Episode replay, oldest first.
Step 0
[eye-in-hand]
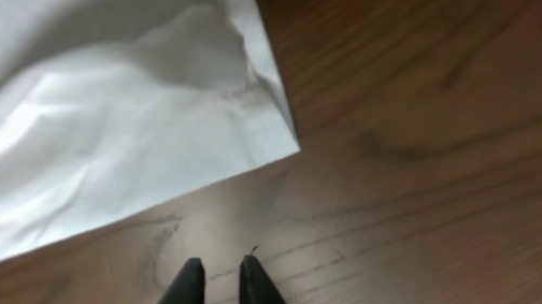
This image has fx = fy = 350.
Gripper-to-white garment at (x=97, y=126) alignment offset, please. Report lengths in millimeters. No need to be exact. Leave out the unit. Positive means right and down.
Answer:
[-73, -3]
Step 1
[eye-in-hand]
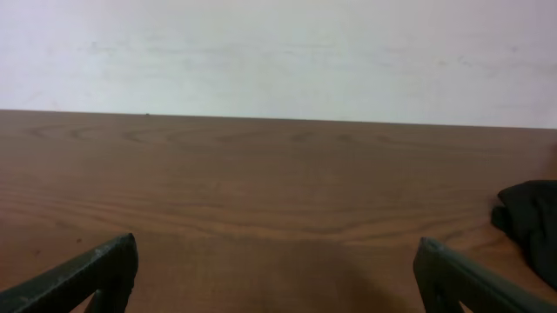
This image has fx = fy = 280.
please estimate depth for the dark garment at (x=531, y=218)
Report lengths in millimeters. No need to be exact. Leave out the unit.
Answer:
310
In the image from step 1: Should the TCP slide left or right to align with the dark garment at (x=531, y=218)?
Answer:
right
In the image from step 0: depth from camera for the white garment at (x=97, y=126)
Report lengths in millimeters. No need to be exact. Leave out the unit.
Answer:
202
